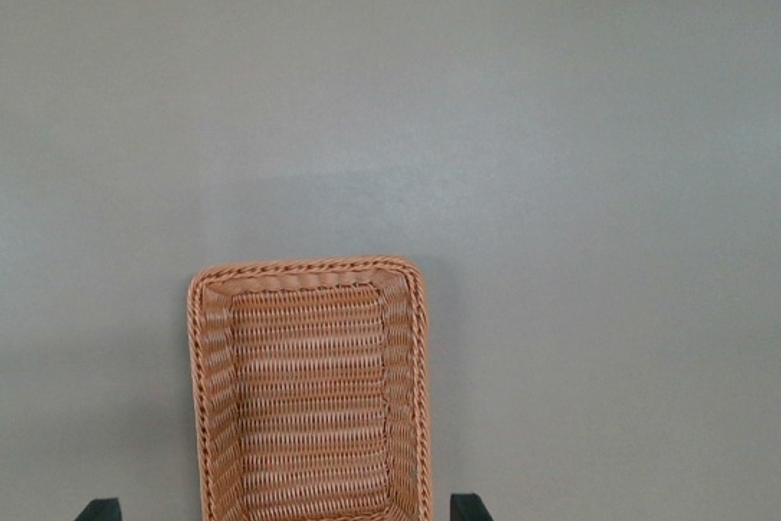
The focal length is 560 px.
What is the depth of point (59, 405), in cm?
63.4
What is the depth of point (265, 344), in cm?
62.8
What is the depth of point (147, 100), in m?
0.606
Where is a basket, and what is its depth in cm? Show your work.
Location: (309, 347)
Edge pixels: (198, 423), (428, 411)
Apparent size = √((428 − 198)² + (423 − 411)²) = 230 px
Actual size ≈ 23.8 cm
Distance = focal length × actual size ÷ apparent size = 560 × 23.8 ÷ 230 = 57.9 cm
